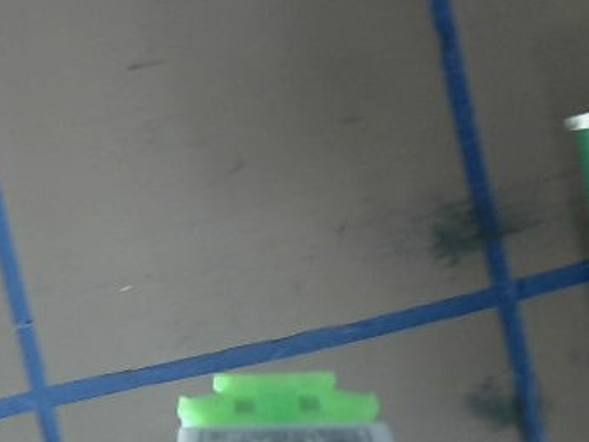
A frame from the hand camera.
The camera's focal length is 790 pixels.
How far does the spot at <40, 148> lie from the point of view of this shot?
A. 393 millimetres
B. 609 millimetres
A.
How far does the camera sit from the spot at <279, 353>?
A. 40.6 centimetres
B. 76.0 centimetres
A.
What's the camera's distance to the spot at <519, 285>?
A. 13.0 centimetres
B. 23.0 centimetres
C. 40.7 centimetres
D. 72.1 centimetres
C.
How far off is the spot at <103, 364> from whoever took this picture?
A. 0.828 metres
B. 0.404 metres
B.
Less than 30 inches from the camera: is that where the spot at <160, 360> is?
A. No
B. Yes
B.
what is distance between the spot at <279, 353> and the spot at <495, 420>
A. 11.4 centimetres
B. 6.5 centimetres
A.
